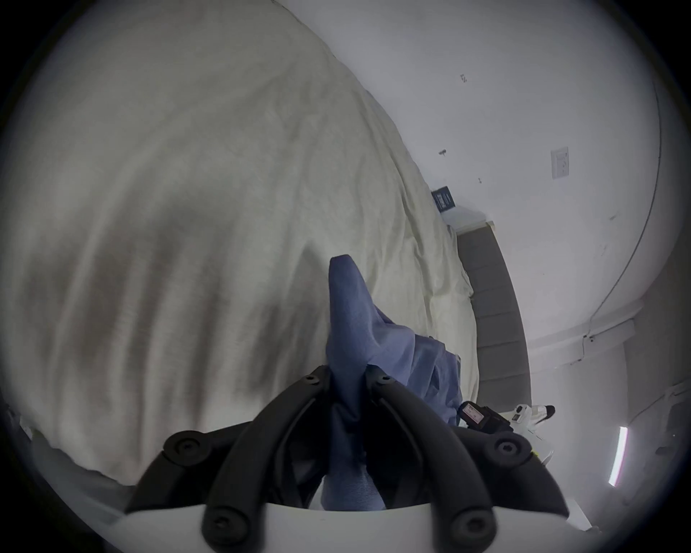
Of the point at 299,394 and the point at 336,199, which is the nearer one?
the point at 299,394

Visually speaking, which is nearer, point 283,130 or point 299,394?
point 299,394

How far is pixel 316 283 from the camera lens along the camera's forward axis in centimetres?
16.9

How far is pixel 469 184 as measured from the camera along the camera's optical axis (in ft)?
3.40

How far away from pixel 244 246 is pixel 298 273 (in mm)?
48

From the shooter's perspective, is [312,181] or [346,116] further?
[346,116]

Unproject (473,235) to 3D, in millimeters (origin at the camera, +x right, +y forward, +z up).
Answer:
(851, 1188, 281)

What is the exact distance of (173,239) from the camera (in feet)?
0.28

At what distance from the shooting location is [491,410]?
25.0cm

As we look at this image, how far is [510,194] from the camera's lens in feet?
3.27

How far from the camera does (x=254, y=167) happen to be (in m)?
0.14

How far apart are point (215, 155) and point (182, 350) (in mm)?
126

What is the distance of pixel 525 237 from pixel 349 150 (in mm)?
1757

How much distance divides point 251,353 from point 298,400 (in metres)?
0.06

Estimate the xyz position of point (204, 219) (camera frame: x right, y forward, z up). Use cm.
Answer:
(-8.4, 10.1, 3.4)

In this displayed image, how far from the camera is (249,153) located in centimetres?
13.2

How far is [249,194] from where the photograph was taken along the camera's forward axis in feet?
0.42
